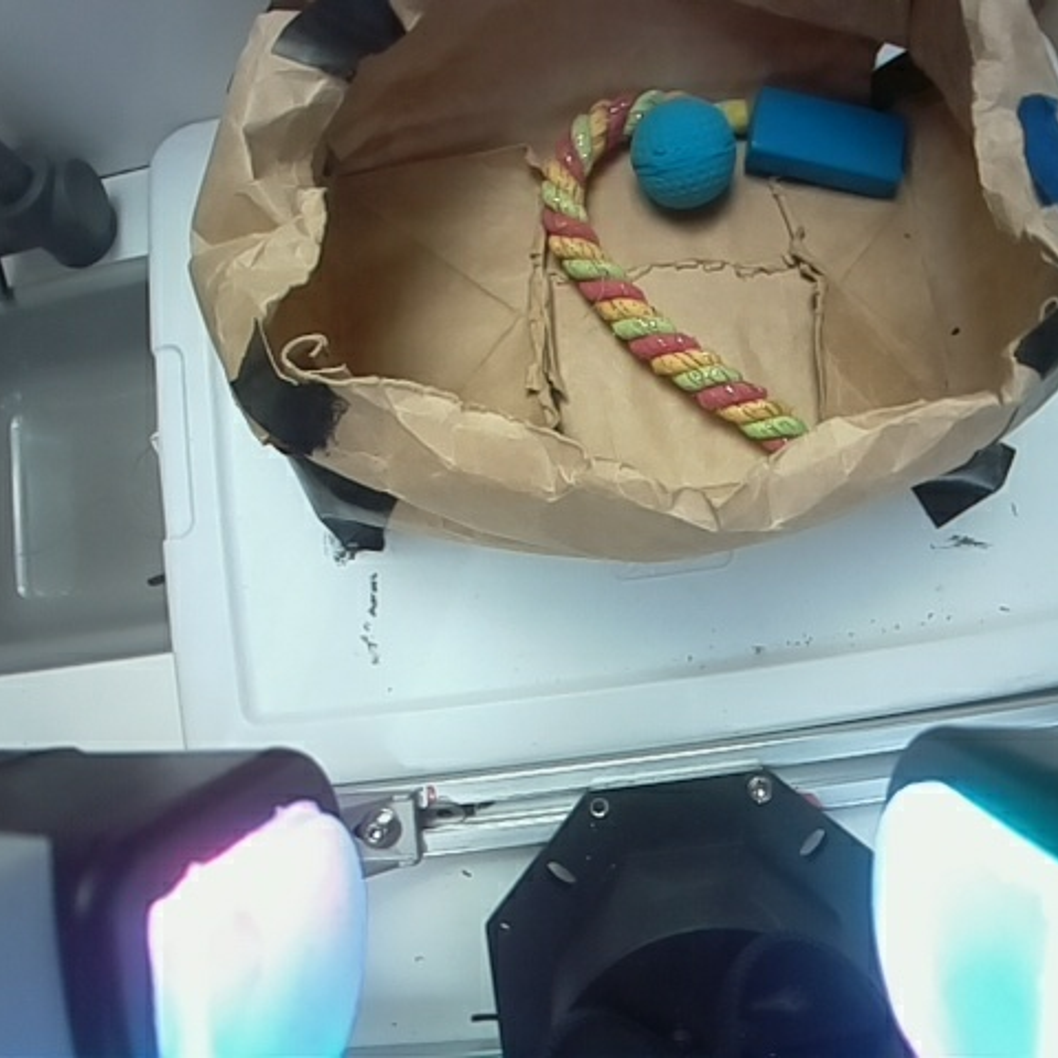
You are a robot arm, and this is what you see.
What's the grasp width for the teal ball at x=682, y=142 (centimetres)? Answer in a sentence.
The real-world width of the teal ball at x=682, y=142 is close to 3.9 cm.
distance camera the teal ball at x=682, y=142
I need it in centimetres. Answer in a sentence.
The z-distance from the camera to the teal ball at x=682, y=142 is 26.0 cm.
